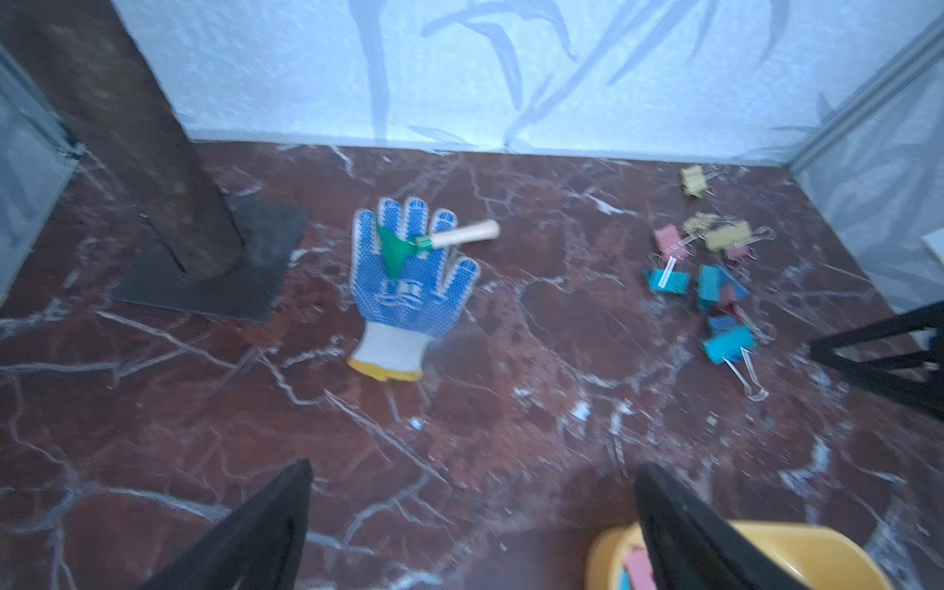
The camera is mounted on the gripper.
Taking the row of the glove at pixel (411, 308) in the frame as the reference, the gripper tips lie below it.
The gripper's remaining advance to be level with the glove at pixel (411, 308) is 25 centimeters.
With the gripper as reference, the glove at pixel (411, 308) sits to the left.
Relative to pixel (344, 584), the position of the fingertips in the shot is higher.
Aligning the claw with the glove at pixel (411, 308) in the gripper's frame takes 6 centimeters left and 9 centimeters down.
